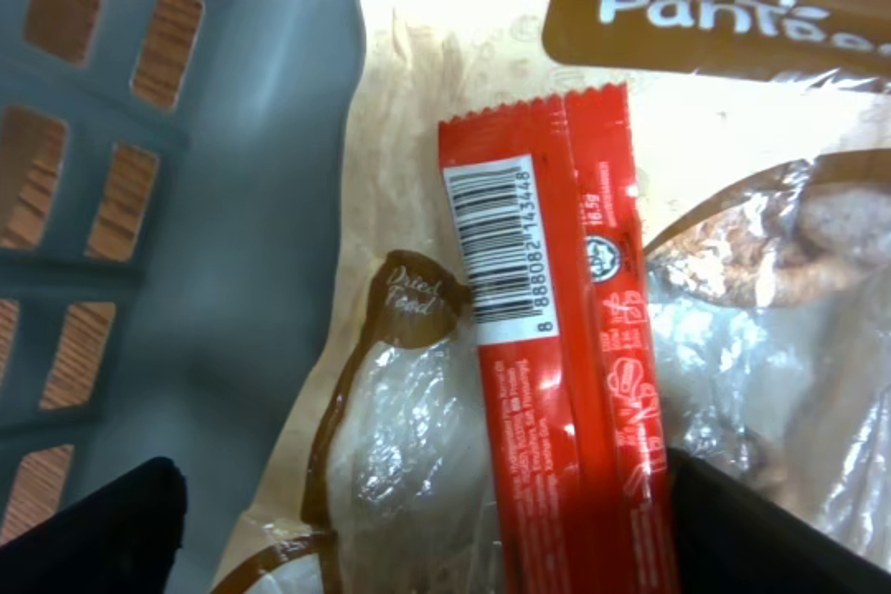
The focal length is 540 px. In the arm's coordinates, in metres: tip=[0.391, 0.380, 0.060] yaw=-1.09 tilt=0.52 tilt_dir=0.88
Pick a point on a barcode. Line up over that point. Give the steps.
Barcode: at (492, 190)
Going straight down, the gripper lands at: (421, 478)
Offset right in the picture ≈ 0.013 m
Offset up in the picture ≈ 0.052 m
Picture right, in the arm's axes = (cos(yaw), sin(yaw)) = (cos(-1.09), sin(-1.09)) = (0.462, -0.887)
Picture up, in the arm's axes = (-sin(yaw), cos(yaw)) = (0.887, 0.462)
Move = offset right × picture right + offset up × picture up = 0.013 × (0.462, -0.887) + 0.052 × (0.887, 0.462) = (0.052, 0.012) m
New position = tip + move = (0.391, 0.380) + (0.052, 0.012) = (0.443, 0.392) m
Distance to move = √(0.052² + 0.012²) = 0.053 m
Already lined up (within 0.02 m)? 0.053 ≥ 0.02, so no
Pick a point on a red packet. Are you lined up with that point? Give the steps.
Red packet: at (576, 551)
Going straight down, the gripper lands at: (421, 478)
Offset right in the picture ≈ 0.028 m
Offset up in the picture ≈ -0.005 m
Picture right, in the arm's axes = (cos(yaw), sin(yaw)) = (cos(-1.09), sin(-1.09)) = (0.462, -0.887)
Picture up, in the arm's axes = (-sin(yaw), cos(yaw)) = (0.887, 0.462)
Move = offset right × picture right + offset up × picture up = 0.028 × (0.462, -0.887) + (-0.005) × (0.887, 0.462) = (0.009, -0.027) m
New position = tip + move = (0.391, 0.380) + (0.009, -0.027) = (0.400, 0.353) m
Distance to move = √(0.009² + (-0.027)²) = 0.028 m
Lined up (within 0.02 m)? 0.028 ≥ 0.02, so no
